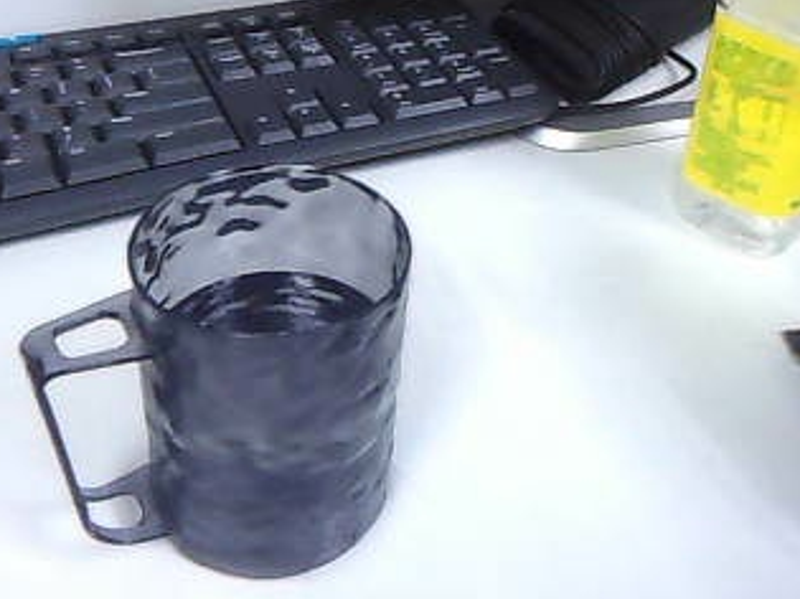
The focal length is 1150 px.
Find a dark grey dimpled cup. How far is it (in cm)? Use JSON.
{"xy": [267, 364], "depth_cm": 28.9}
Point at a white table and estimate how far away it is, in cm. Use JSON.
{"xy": [554, 435], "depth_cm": 39.5}
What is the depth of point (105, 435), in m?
0.376
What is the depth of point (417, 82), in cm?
53.2
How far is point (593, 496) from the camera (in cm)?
37.4
